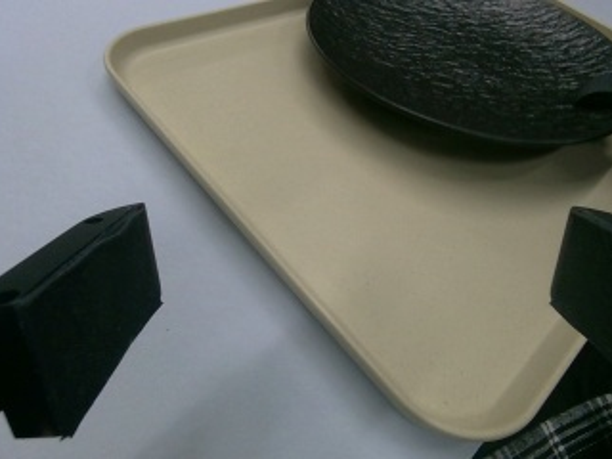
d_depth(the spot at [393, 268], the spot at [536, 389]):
34 mm
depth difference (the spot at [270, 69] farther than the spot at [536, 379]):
104 mm
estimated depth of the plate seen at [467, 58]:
281 mm
